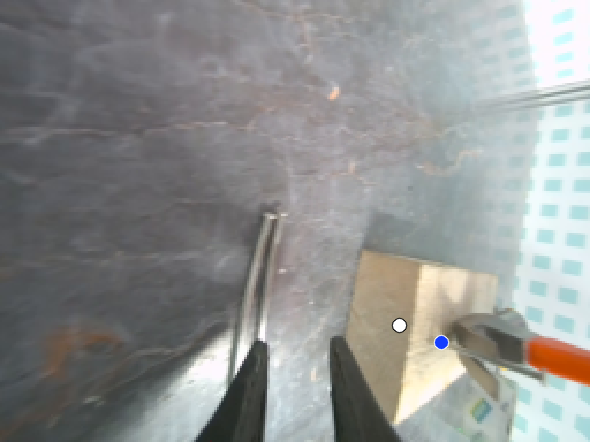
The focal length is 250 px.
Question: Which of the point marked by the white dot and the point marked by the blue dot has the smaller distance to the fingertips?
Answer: point marked by the white dot

